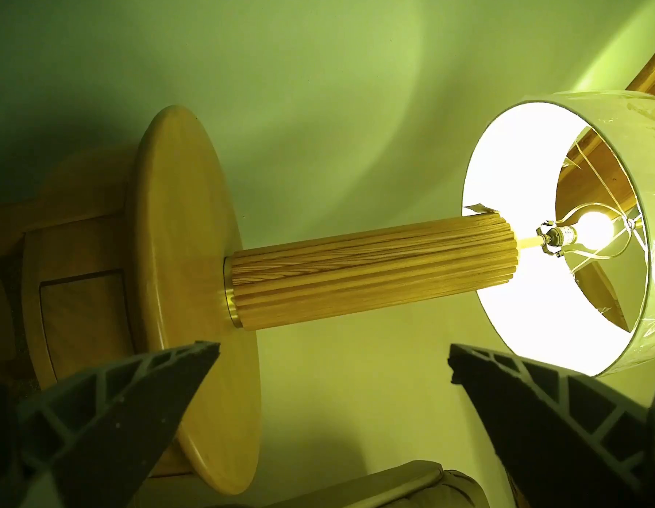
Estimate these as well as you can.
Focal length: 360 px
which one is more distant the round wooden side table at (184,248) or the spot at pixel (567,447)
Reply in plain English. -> Probably the round wooden side table at (184,248).
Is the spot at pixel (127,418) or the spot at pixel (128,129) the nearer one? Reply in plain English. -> Going with the spot at pixel (127,418).
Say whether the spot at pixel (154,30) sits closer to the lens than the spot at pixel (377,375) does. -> yes
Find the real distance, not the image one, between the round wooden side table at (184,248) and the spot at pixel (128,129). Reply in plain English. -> About 0.447 metres.
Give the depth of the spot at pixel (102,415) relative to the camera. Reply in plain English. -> About 0.066 metres.
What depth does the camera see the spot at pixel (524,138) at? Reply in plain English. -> That's 0.636 metres.
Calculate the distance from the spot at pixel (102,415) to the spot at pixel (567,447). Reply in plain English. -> roughly 0.091 metres
